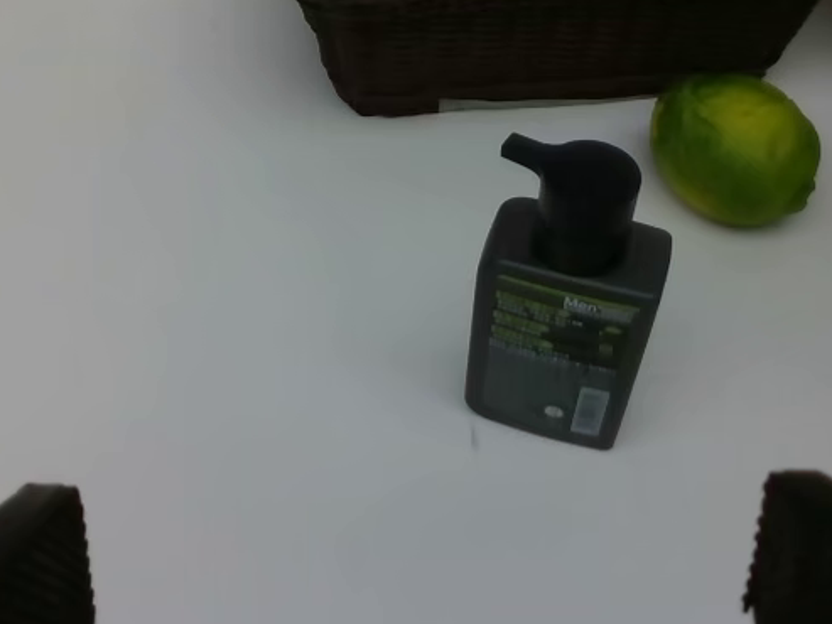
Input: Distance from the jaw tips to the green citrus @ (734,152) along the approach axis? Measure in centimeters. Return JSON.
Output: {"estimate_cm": 34.0}
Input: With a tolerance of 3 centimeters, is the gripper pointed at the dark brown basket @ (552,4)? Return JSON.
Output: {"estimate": false}
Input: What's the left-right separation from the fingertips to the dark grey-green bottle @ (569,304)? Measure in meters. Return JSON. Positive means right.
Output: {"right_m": 0.059}
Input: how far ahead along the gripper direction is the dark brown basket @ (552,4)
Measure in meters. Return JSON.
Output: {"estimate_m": 0.385}
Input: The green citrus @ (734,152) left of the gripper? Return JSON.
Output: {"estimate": false}
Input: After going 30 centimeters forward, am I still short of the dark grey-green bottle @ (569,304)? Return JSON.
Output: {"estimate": false}
